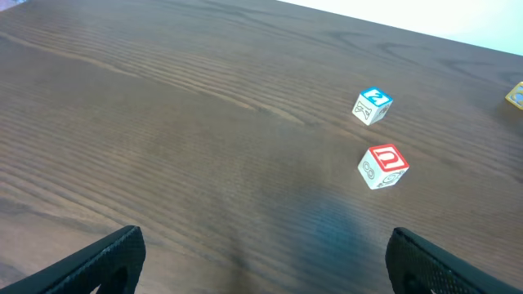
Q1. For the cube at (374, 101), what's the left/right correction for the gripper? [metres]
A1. About 0.129m to the right.

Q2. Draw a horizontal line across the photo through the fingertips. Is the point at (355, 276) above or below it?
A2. In the photo, the point at (355, 276) is below the fingertips.

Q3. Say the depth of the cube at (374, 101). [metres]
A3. Roughly 0.307m.

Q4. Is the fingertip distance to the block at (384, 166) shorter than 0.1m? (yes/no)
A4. no

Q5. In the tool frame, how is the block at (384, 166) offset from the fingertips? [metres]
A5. You'd move 0.113m to the right, 0.051m down and 0.142m forward.

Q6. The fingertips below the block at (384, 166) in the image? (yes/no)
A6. Yes.

